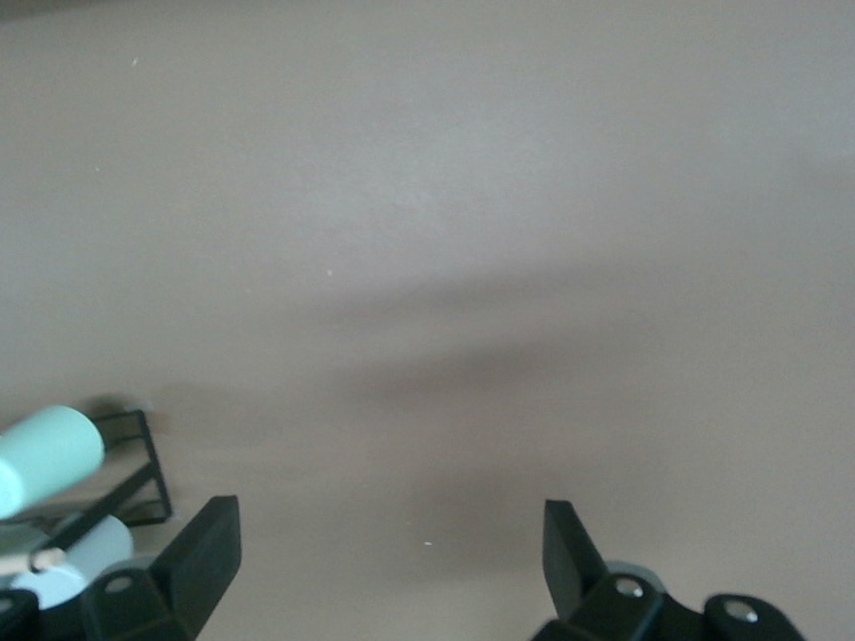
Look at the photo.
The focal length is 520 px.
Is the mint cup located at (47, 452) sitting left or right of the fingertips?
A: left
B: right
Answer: A
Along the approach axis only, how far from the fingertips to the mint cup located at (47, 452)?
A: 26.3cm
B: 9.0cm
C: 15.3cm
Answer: A
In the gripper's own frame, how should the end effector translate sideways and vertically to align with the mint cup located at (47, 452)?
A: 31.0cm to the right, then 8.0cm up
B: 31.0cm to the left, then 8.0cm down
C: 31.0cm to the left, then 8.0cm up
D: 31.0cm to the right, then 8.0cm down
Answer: B
